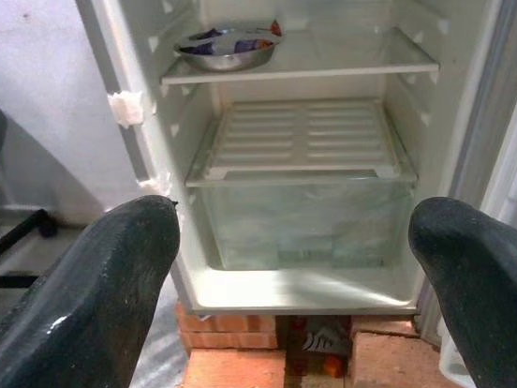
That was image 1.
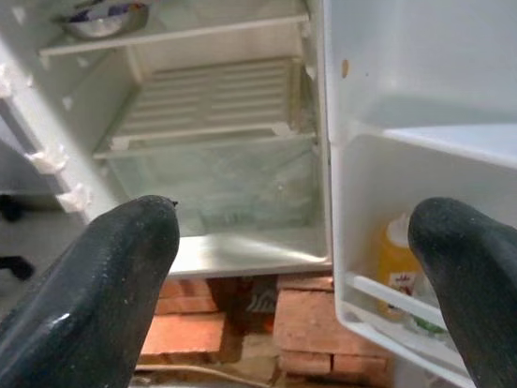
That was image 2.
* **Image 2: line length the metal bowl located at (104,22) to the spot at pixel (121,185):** 28.7 centimeters.
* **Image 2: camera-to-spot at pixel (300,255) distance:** 70.2 centimeters.
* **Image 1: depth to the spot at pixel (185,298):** 69.1 centimeters.
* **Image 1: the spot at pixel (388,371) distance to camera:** 62.3 centimeters.
